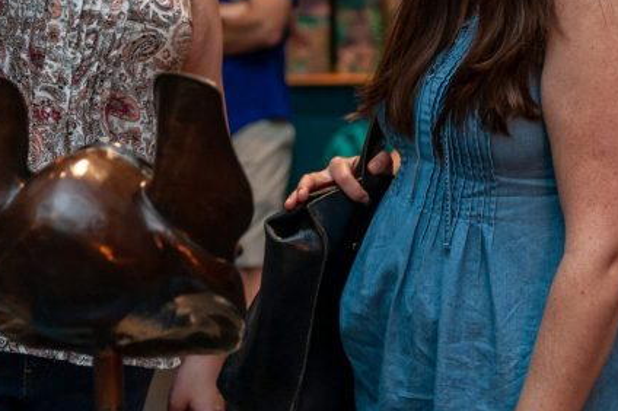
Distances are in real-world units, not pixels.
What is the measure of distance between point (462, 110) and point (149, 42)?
0.40 meters

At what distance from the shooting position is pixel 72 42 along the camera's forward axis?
193 centimetres

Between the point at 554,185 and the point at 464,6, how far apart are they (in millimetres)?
217

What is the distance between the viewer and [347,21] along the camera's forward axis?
22.1ft

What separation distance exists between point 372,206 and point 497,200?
0.90ft

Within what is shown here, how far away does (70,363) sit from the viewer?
1973 millimetres

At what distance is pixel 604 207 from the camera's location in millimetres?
1712

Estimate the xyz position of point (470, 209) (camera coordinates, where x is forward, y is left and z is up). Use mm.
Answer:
(1823, -166, -3)

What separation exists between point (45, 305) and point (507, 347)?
26.0 inches

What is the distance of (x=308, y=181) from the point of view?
205 centimetres

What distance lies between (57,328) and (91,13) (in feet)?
2.36

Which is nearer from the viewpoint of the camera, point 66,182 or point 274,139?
point 66,182

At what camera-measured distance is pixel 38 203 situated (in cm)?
125

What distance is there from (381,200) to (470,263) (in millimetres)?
223

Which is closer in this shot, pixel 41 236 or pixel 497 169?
pixel 41 236

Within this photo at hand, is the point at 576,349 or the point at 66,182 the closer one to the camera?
the point at 66,182

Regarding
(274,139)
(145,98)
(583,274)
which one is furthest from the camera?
(274,139)

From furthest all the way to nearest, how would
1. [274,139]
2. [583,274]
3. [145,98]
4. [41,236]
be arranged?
1. [274,139]
2. [145,98]
3. [583,274]
4. [41,236]

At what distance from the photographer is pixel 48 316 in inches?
50.5

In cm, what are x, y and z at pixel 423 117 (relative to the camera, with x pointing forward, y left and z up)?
(186, -12, 9)

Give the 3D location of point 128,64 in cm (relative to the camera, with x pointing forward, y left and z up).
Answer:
(198, 21, 16)

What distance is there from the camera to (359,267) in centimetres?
192

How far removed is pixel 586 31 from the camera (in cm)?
171
